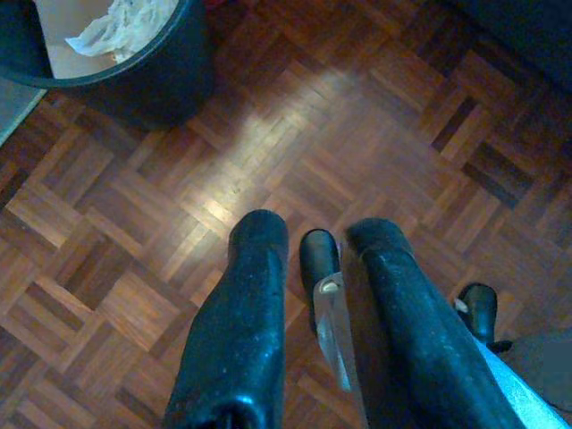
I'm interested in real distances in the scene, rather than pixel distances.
How far is pixel (180, 35) located from pixel (112, 337)? Answer in a sentence.
=> Measured in 3D, the distance from pixel (180, 35) to pixel (112, 337) is 51.5 cm.
What's the range from the camera to pixel (126, 19)? Answer in a sentence.
=> From the lens, pixel (126, 19) is about 49.9 cm away.
In the actual world, pixel (335, 199) is how far from pixel (228, 297)? Answer in a sentence.
=> The straight-line distance between pixel (335, 199) and pixel (228, 297) is 59.5 cm.
distance from camera to pixel (219, 27)? Answer in a sentence.
=> Relative to the camera, pixel (219, 27) sits at a depth of 66.1 cm.
